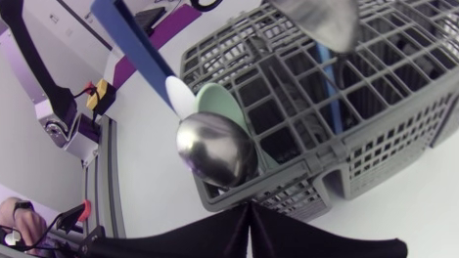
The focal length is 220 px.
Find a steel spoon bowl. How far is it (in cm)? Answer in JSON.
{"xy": [214, 144], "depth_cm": 9.0}
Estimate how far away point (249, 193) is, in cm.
9.4
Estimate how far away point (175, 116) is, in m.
0.343
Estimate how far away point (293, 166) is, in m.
0.094
